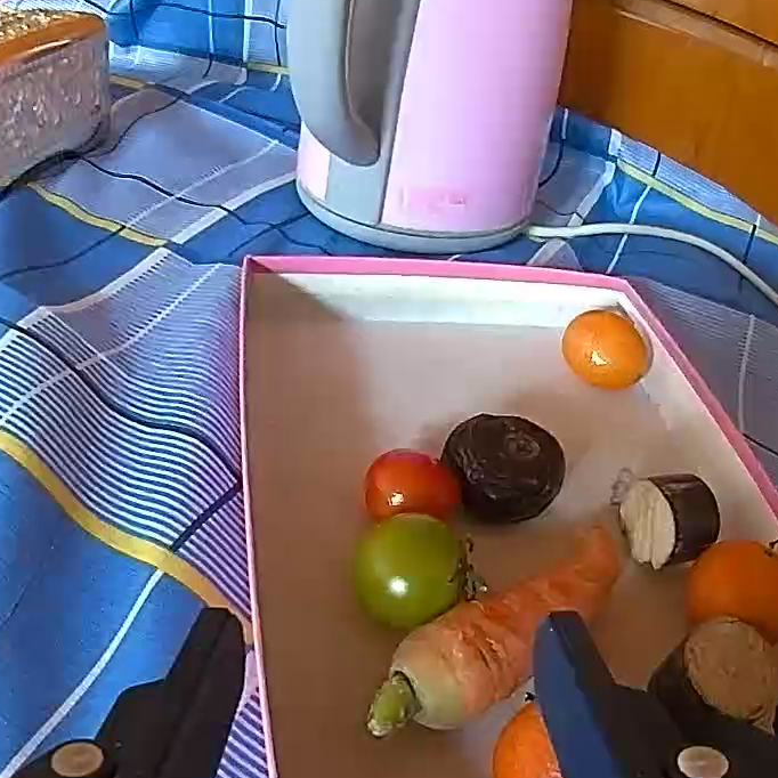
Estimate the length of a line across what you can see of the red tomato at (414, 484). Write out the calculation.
Physical span ≈ 2.9 cm
Edges: (364, 486), (457, 483)
Span in the image = sqrt((457 - 364)^2 + (486 - 483)^2) = 93 px
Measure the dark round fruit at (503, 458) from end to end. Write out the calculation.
Physical span ≈ 3.9 cm
Edges: (484, 414), (530, 517)
Span in the image = sqrt((530 - 484)^2 + (517 - 414)^2) = 113 px
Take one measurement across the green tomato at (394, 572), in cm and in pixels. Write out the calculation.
Physical span ≈ 2.8 cm
Edges: (355, 572), (459, 572)
Span in the image = 459 - 355 = 104 px
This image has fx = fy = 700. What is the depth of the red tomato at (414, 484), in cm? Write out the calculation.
Depth = focal length * physical span / span in the image = 700 * 2.9 / 93 = 21.8 cm
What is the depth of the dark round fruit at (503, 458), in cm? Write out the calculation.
Depth = focal length * physical span / span in the image = 700 * 3.9 / 113 = 24.2 cm
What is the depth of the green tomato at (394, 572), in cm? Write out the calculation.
Depth = focal length * physical span / span in the image = 700 * 2.8 / 104 = 18.8 cm
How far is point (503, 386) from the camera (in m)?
0.29
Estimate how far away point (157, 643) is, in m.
0.18
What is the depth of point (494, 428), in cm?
23.8
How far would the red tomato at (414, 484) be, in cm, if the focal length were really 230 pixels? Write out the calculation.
Depth = focal length * physical span / span in the image = 230 * 2.9 / 93 = 7.2 cm
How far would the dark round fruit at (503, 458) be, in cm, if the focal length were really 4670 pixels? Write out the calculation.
Depth = focal length * physical span / span in the image = 4670 * 3.9 / 113 = 161.2 cm
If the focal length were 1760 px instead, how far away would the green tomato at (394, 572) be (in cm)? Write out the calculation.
Depth = focal length * physical span / span in the image = 1760 * 2.8 / 104 = 47.4 cm
